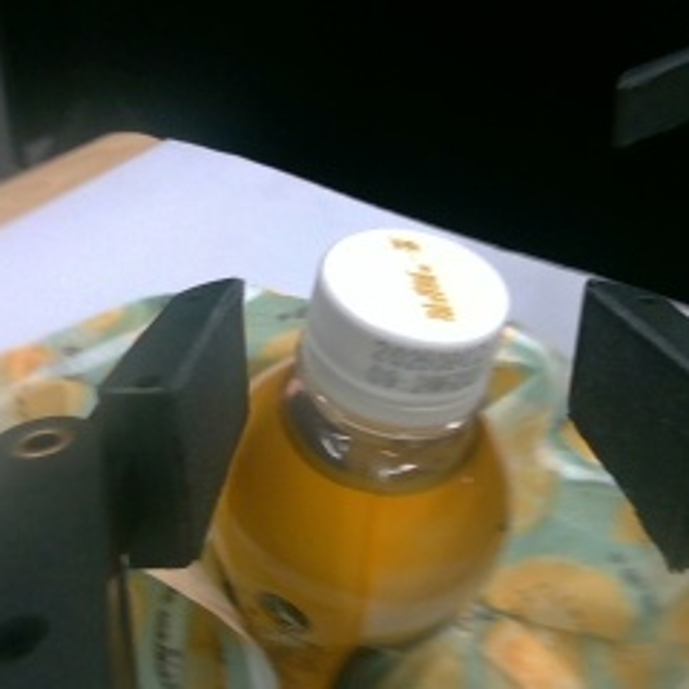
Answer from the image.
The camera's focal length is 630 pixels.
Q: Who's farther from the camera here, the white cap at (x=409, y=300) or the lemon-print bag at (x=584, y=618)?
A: The lemon-print bag, by depth.
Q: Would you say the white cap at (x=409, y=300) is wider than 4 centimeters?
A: no
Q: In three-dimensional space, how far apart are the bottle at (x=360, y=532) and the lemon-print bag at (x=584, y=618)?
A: It's about 13.2 centimeters.
